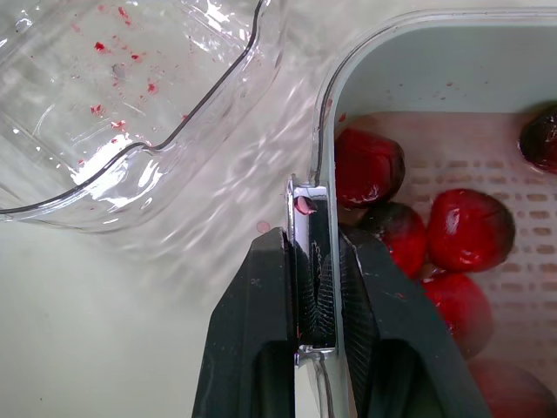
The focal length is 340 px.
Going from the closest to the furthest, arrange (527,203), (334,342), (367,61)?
(334,342)
(367,61)
(527,203)

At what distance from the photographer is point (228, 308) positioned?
6.5 cm

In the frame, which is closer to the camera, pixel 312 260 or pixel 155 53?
pixel 312 260

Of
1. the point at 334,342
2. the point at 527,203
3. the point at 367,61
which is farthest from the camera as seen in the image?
the point at 527,203

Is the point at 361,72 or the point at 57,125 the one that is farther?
the point at 57,125

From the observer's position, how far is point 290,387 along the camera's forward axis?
62 millimetres

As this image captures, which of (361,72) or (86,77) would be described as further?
(86,77)

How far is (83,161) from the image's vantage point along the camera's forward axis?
15.8 centimetres

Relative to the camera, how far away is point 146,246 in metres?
0.153

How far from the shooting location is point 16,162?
0.157 m

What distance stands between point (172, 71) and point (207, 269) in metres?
0.098

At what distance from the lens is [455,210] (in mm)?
126

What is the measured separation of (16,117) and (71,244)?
0.218 feet

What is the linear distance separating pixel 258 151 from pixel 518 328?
5.19 inches

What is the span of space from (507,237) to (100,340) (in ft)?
0.555

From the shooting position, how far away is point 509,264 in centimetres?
13.8

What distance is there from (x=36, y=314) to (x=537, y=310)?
20.9cm

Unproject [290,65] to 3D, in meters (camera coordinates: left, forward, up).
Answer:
(-0.005, 0.173, 0.073)

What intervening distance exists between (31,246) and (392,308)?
160 millimetres

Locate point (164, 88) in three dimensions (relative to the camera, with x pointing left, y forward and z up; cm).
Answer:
(5.6, 16.5, 5.9)

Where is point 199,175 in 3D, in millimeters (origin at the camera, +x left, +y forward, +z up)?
(37, 160, 16)

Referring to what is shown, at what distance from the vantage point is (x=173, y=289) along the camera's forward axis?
15.2 centimetres

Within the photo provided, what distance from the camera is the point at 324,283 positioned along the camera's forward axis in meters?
0.079
